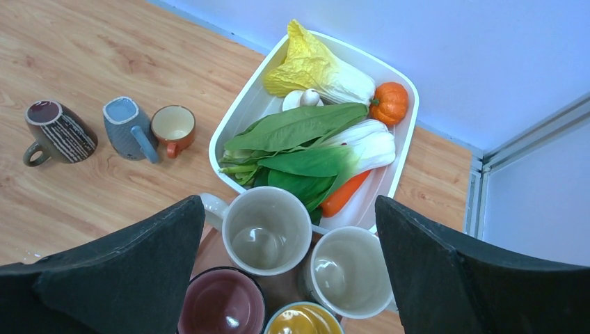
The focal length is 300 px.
If you listed the objects in the order a Hebrew reader scans a line, which comes last, the striped dark mug at (66, 140) or the white mug at (343, 275)?
the striped dark mug
If the blue mug at (133, 140) must end up exactly halfway across the photo, which way does it travel, right or left?
right
To slide the blue mug at (133, 140) away from the white mug at (343, 275), which way do I push it, right or left, from the camera's view?
left
If the two vertical halves of the frame changed places, would the striped dark mug at (66, 140) be found to the left of the centre line?
no
